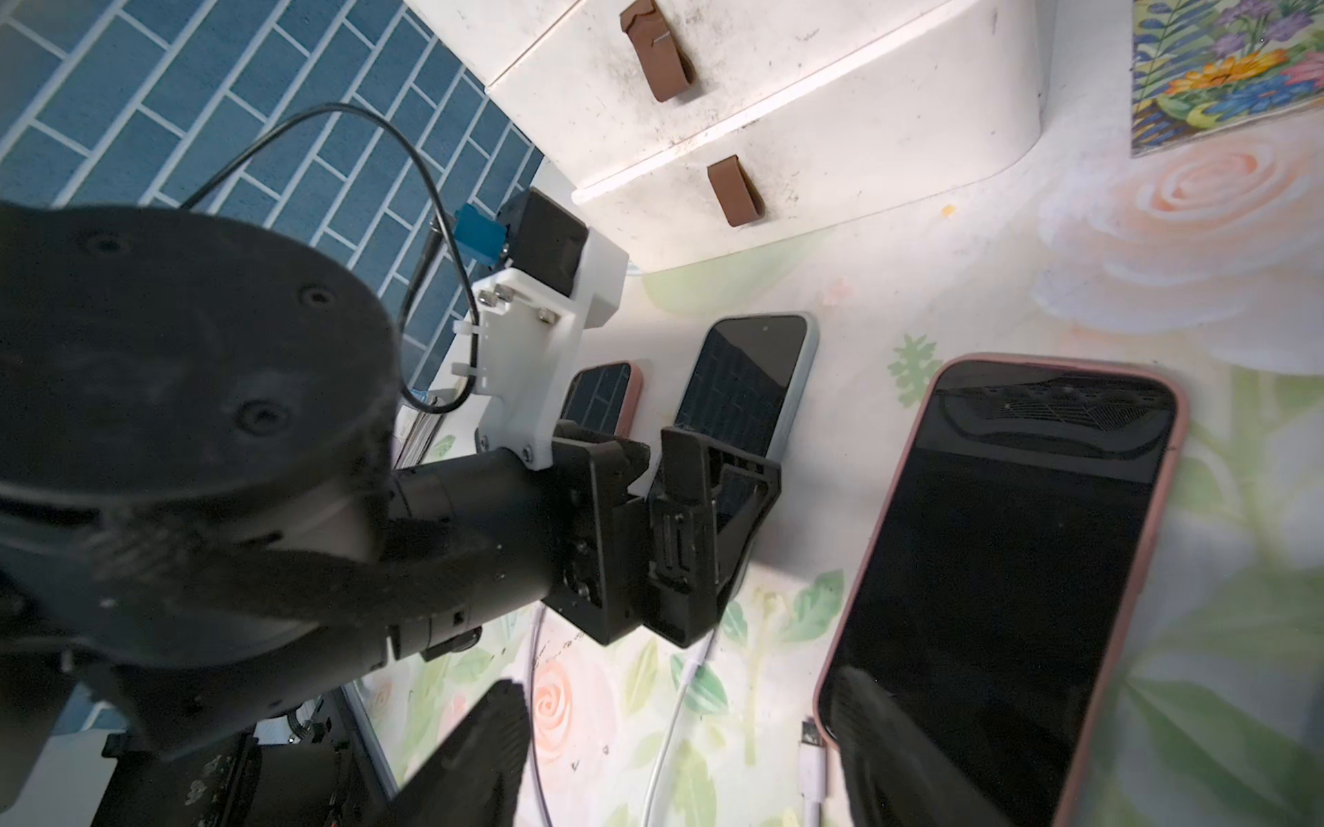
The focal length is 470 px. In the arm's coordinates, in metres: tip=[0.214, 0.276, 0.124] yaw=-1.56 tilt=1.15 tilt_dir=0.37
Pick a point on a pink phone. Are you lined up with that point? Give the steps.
Pink phone: pixel (981, 635)
Going straight down, the gripper lands at: (865, 719)
Error right in the image ~ 0.045 m
Error up in the image ~ 0.022 m
Image right, in the arm's axes = (cos(yaw), sin(yaw)) = (cos(-1.56), sin(-1.56)) = (0.011, -1.000)
Image up, in the arm's axes = (-sin(yaw), cos(yaw)) = (1.000, 0.011)
Move = error right * image right + error up * image up = 0.045 * (0.011, -1.000) + 0.022 * (1.000, 0.011) = (0.022, -0.045) m
Goal = tip + move = (0.214, 0.276) + (0.022, -0.045) = (0.236, 0.231) m
Length of the move = sqrt(0.022**2 + (-0.045)**2) = 0.050 m
Lined up (within 0.02 m)? 0.050 >= 0.02, so no
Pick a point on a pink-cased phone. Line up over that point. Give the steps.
Pink-cased phone: pixel (1114, 369)
Going straight down, the gripper lands at: (865, 719)
Error right in the image ~ 0.108 m
Error up in the image ~ 0.094 m
Image right, in the arm's axes = (cos(yaw), sin(yaw)) = (cos(-1.56), sin(-1.56)) = (0.011, -1.000)
Image up, in the arm's axes = (-sin(yaw), cos(yaw)) = (1.000, 0.011)
Move = error right * image right + error up * image up = 0.108 * (0.011, -1.000) + 0.094 * (1.000, 0.011) = (0.095, -0.107) m
Goal = tip + move = (0.214, 0.276) + (0.095, -0.107) = (0.309, 0.169) m
Length of the move = sqrt(0.095**2 + (-0.107)**2) = 0.143 m
Lined up before moving (within 0.02 m)? 0.143 >= 0.02, so no
